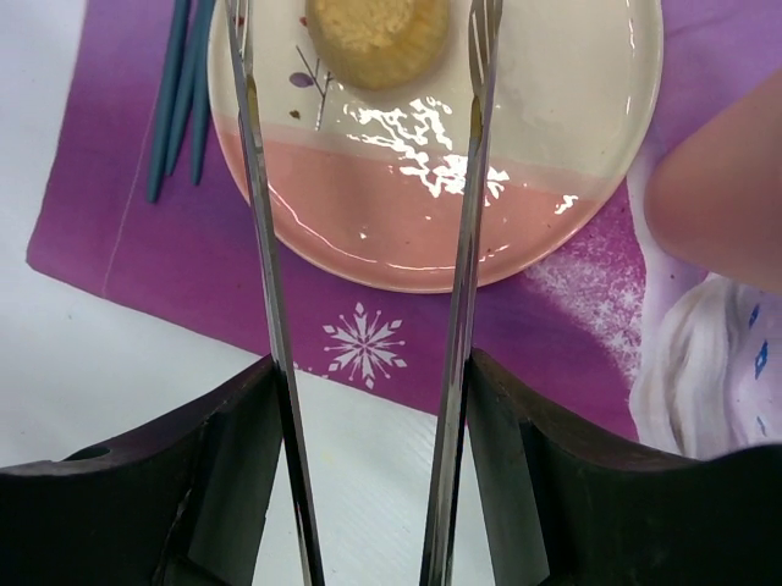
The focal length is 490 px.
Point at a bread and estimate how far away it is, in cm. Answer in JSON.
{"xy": [376, 37], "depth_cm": 19.0}
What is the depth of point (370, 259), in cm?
24.0
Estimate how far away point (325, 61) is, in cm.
21.3
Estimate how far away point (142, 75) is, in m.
0.252
